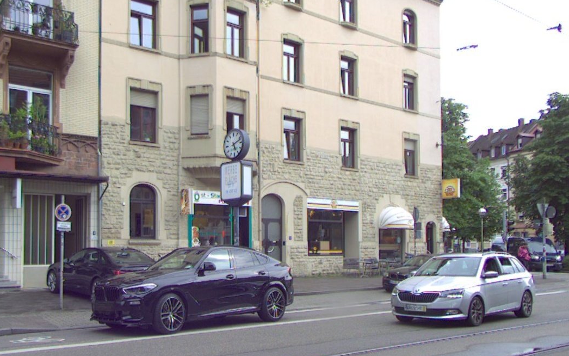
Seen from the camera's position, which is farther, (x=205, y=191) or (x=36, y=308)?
(x=205, y=191)

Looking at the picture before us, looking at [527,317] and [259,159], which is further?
[259,159]

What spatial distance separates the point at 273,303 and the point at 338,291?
24.3ft

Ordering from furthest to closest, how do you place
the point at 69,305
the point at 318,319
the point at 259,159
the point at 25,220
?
1. the point at 259,159
2. the point at 25,220
3. the point at 69,305
4. the point at 318,319

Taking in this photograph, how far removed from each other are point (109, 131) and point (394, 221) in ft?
51.0

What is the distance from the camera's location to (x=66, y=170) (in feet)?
54.9

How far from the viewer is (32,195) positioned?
1692 cm

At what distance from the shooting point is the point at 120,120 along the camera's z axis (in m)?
19.2

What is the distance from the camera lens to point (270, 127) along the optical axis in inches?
956

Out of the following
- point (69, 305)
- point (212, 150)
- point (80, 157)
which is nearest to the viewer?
point (69, 305)

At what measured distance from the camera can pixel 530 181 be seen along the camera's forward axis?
4834 cm

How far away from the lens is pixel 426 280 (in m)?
11.9

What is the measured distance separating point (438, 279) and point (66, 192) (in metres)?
14.4

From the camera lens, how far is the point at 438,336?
9103 millimetres

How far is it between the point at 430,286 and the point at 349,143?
1708 centimetres

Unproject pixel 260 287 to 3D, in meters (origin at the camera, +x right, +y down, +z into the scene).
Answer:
(-0.53, 2.33, 11.86)

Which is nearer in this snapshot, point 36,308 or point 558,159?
point 36,308

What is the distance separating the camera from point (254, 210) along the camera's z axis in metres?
23.1

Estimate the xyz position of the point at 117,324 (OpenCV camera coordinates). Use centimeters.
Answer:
(-335, 283, 1027)

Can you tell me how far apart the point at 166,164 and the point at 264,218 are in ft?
18.2

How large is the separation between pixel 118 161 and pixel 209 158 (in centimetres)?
351

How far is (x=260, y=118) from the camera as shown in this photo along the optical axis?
23931mm

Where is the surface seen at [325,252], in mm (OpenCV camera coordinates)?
(1872, 3404, 25921)
